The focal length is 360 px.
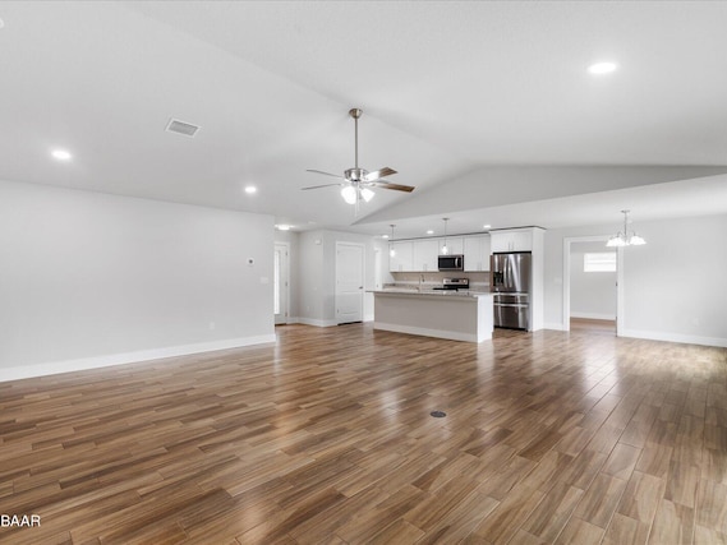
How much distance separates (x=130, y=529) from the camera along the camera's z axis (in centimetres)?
177

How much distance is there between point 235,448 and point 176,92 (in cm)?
305

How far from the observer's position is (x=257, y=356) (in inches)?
226

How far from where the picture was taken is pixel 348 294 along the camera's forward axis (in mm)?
9787

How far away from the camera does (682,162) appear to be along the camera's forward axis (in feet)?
13.5

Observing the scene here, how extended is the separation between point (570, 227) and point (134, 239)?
8.87 metres

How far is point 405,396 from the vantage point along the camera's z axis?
12.7ft

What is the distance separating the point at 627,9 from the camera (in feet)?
6.22

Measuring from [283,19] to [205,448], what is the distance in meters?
3.00

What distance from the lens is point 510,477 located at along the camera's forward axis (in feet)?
7.69

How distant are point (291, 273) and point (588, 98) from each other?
25.9 ft

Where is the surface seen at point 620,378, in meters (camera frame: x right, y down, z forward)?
(3.22, 1.34, 4.68)

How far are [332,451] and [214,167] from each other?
385 cm

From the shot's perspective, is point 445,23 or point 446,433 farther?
point 446,433

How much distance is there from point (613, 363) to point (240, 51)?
618 centimetres

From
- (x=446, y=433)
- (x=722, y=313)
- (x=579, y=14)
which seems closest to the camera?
(x=579, y=14)

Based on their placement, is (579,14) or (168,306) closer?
(579,14)

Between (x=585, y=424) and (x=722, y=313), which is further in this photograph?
(x=722, y=313)

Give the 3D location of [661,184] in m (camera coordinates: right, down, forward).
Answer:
(3.55, -1.05, 4.48)

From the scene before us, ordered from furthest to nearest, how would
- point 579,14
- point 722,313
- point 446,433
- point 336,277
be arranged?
point 336,277 > point 722,313 > point 446,433 > point 579,14

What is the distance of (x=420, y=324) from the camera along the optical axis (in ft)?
25.6

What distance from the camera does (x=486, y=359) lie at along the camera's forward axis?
562 cm

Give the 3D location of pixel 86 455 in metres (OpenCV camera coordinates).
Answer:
(-2.03, 1.33, 2.54)
